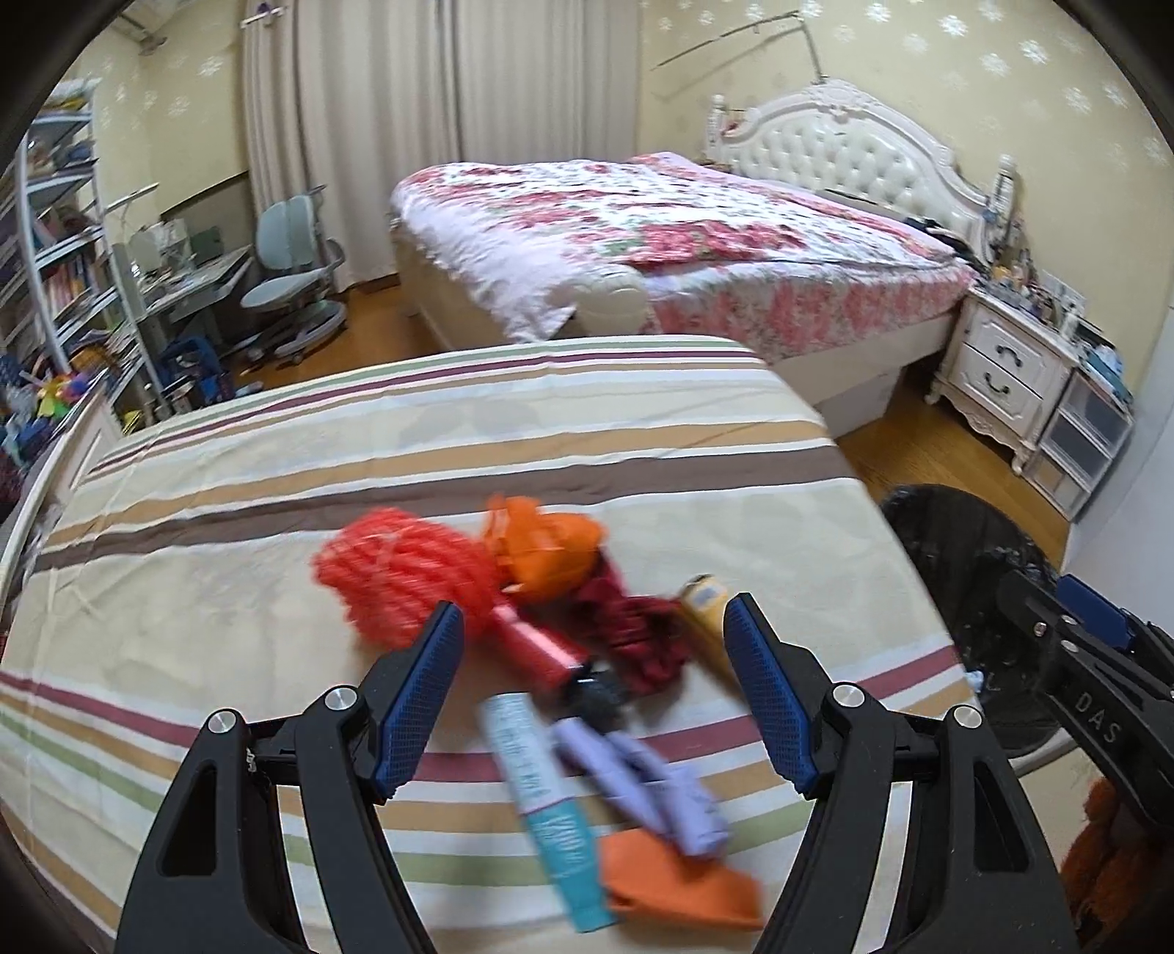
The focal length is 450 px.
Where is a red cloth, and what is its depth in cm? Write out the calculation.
Location: (637, 630)
Opposite edges: (604, 642), (665, 598)
Apparent size = sqrt((665 - 604)^2 + (642 - 598)^2) = 75 px
Actual size ≈ 2.8 cm
Depth = focal length * actual size / apparent size = 450 * 2.8 / 75 = 16.8 cm
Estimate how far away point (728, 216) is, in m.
0.807
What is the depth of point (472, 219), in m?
0.835
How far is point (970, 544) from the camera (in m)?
0.331
